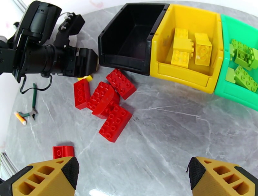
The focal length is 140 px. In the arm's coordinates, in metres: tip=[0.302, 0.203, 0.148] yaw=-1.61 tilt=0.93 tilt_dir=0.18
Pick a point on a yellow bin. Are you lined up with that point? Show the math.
Yellow bin: pixel (180, 72)
Spot straight below the gripper: (156, 160)
Error right in the image ≈ 0.055 m
Error up in the image ≈ 0.135 m
Image right, in the arm's axes = (cos(yaw), sin(yaw)) = (cos(-1.61), sin(-1.61)) = (-0.039, -0.999)
Image up, in the arm's axes = (-sin(yaw), cos(yaw)) = (0.999, -0.039)
Move = error right * image right + error up * image up = 0.055 * (-0.039, -0.999) + 0.135 * (0.999, -0.039) = (0.133, -0.060) m
Goal = tip + move = (0.302, 0.203) + (0.133, -0.060) = (0.435, 0.143) m
Distance to move = sqrt(0.133^2 + (-0.060)^2) = 0.146 m
Lined up (within 0.02 m)? 0.146 >= 0.02, so no
